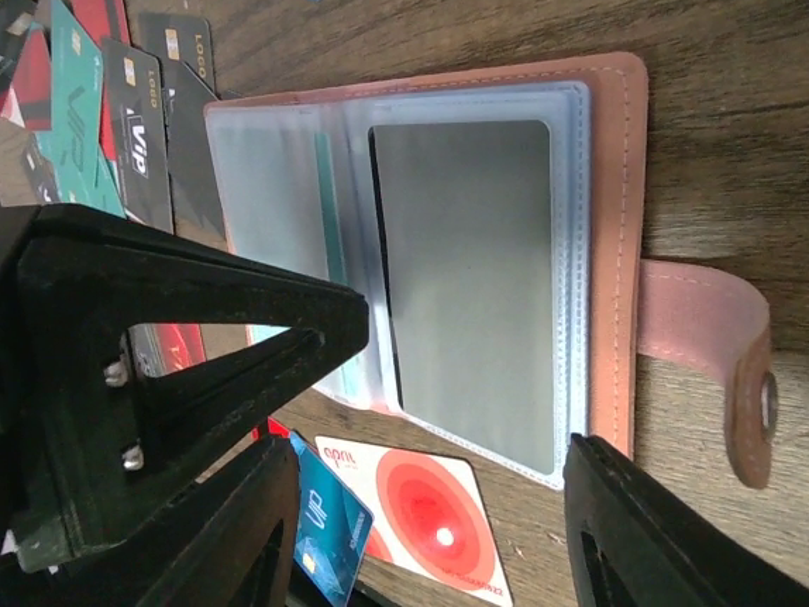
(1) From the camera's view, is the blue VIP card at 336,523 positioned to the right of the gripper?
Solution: No
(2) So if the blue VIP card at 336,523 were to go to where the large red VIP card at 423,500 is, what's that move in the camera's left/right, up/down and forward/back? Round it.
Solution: Right by 0.04 meters / up by 0.03 meters / back by 0.05 meters
